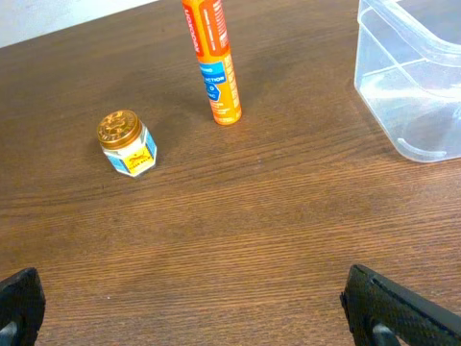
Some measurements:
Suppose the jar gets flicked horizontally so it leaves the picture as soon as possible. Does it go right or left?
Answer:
left
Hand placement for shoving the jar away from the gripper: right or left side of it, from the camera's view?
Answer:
right
